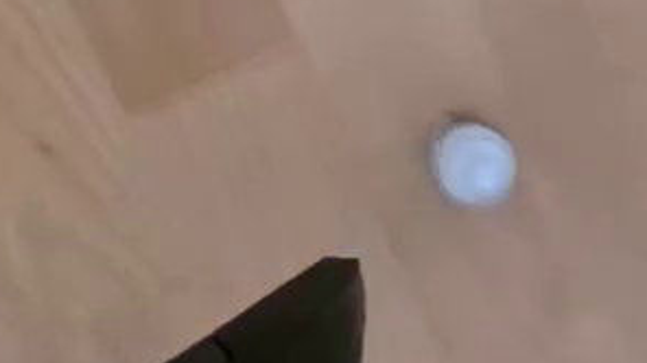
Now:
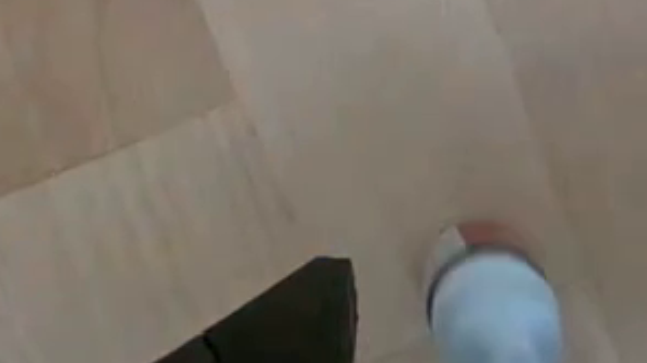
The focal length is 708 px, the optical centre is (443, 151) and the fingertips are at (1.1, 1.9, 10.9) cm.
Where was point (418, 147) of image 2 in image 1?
[415, 64]
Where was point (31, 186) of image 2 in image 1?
[163, 102]
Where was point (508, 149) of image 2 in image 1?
[469, 62]
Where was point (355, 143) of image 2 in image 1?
[374, 64]
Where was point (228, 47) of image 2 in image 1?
[290, 5]
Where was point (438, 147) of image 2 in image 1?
[427, 63]
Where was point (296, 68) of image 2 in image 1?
[335, 17]
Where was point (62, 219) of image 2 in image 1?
[185, 123]
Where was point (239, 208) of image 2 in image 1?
[302, 111]
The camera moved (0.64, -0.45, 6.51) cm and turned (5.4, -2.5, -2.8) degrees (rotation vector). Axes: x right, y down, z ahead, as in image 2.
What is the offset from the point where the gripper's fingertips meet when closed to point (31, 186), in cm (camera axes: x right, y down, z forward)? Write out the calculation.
Match in image 1: (163, 102)
Lens distortion: small
Corrected for the turn = (163, 102) rotated by (-5.4, 2.5, 2.8) degrees = (200, 156)
Shift in x = 200 − 31 = 169 px
Pixels from centre = 200 − 443 = -243 px
Depth = (focal length × move right − pixels from centre × move ahead) ÷ shift = (708 × 0.64 − (-243) × 6.51) ÷ 169 = (453.12 − (-1581.93)) ÷ 169 = 2035.05 ÷ 169 = 12.0 cm
Right of the camera = (x − centre x) × depth ÷ focal length = (31 − 443) × 12.0 ÷ 708 = -7.0 cm
Down from the camera = (y − centre y) × depth ÷ focal length = (186 − 151) × 12.0 ÷ 708 = 0.6 cm
Offset = (right, down, depth) − fingertips = (-7.0, 0.6, 12.0) − (1.1, 1.9, 10.9) = (-8.1, -1.3, 1.1) cm
Between the fingers? no
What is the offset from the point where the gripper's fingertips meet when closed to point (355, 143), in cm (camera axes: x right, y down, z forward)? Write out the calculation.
Match in image 1: (374, 64)
Lens distortion: small
Corrected for the turn = (374, 64) rotated by (-5.4, 2.5, 2.8) degrees = (408, 129)
Shift in x = 408 − 355 = 53 px
Pixels from centre = 408 − 443 = -35 px
Depth = (focal length × move right − pixels from centre × move ahead) ÷ shift = (708 × 0.64 − (-35) × 6.51) ÷ 53 = (453.12 − (-227.85)) ÷ 53 = 680.97 ÷ 53 = 12.8 cm
Right of the camera = (x − centre x) × depth ÷ focal length = (355 − 443) × 12.8 ÷ 708 = -1.6 cm
Down from the camera = (y − centre y) × depth ÷ focal length = (143 − 151) × 12.8 ÷ 708 = -0.1 cm
Offset = (right, down, depth) − fingertips = (-1.6, -0.1, 12.8) − (1.1, 1.9, 10.9) = (-2.7, -2.0, 1.9) cm
Between the fingers? no
